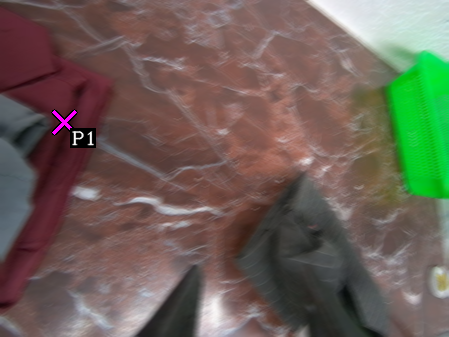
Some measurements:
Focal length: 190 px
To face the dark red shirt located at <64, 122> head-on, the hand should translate 7.2 in to the left and 1.6 in up.
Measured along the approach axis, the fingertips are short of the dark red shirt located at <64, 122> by 5.0 in.
